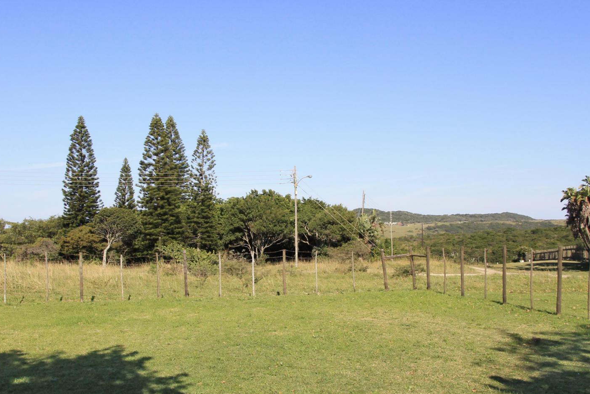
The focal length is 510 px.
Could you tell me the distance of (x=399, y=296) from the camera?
15.6m

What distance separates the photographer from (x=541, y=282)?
20.6m

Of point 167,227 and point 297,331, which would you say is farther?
point 167,227

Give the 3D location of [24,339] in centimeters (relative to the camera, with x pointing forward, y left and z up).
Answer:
(944, 516, -272)

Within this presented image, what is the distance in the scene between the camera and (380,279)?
2225 cm

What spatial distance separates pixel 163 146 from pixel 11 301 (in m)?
26.4

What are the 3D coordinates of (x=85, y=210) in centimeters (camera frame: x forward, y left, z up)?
(3876, 1620, -104)

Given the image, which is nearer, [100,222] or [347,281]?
[347,281]

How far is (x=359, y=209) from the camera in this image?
56.6 meters

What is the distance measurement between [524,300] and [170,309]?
10059 mm

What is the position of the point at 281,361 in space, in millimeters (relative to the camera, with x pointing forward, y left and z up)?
(7463, 209, -2456)

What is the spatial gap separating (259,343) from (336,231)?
30.9 m

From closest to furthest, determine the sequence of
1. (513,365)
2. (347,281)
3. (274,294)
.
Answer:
(513,365)
(274,294)
(347,281)

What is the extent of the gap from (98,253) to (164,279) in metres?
19.7

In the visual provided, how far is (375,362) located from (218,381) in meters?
2.41

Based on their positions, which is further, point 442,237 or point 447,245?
point 442,237

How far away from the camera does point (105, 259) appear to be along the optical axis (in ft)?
117

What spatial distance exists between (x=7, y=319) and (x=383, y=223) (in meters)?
40.0

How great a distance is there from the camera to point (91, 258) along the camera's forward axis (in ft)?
122

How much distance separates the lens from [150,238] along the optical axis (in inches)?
1519

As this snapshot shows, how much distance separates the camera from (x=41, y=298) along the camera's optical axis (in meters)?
15.5

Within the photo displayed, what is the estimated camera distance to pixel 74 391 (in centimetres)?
588

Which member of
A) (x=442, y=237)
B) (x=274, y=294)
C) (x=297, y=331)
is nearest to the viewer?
(x=297, y=331)
